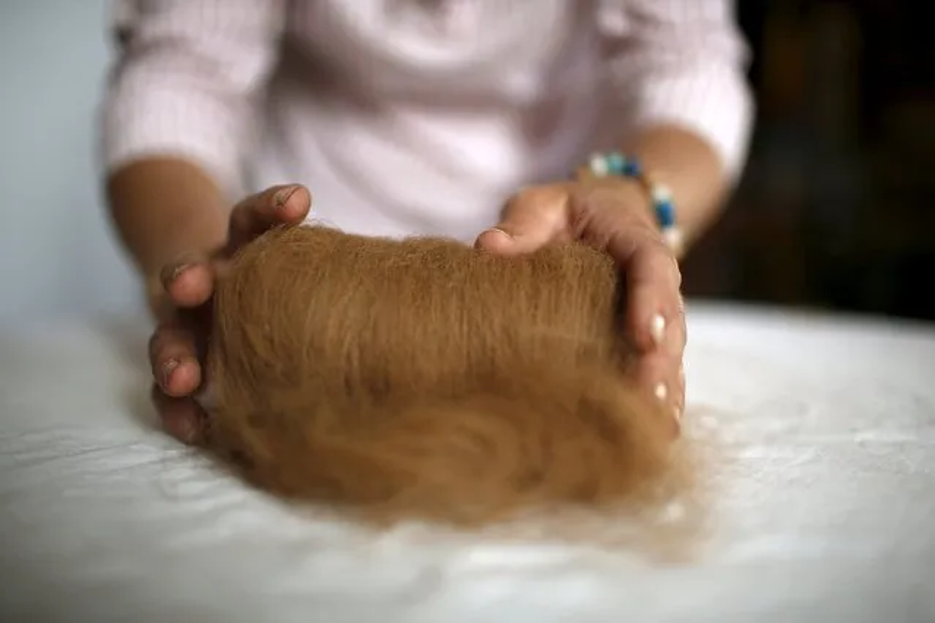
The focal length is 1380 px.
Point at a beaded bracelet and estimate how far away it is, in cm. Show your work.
Location: (647, 184)
Edges: (605, 154), (681, 247)
Span in pixels = √((681 - 605)² + (247 - 154)²) = 120 px
Physical span ≈ 6.3 cm
Depth = focal length × physical span / span in pixels = 1380 × 6.3 / 120 = 72.5 cm
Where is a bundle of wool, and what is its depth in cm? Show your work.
Location: (427, 379)
Edges: (212, 344), (669, 418)
Span in pixels = √((669 - 212)² + (418 - 344)²) = 463 px
Physical span ≈ 18.0 cm
Depth = focal length × physical span / span in pixels = 1380 × 18.0 / 463 = 53.7 cm
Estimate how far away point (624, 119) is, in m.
0.873
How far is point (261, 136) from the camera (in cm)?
91.9
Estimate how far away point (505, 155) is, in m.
0.933
